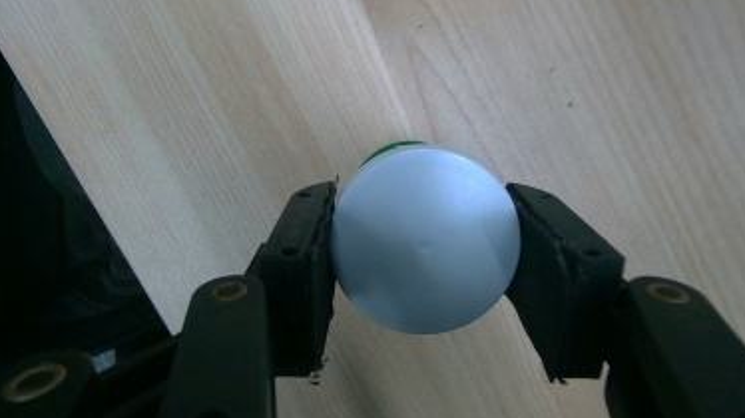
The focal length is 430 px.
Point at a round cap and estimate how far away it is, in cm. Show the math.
Pixel: (423, 239)
Edges: (333, 238), (520, 238)
Size in pixels = 520 - 333 = 187 px
Actual size ≈ 3.7 cm
Distance from the camera = focal length · actual size / size in pixels = 430 · 3.7 / 187 = 8.5 cm
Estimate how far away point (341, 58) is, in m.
0.156
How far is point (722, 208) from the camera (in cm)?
16.2
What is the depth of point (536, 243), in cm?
8.0
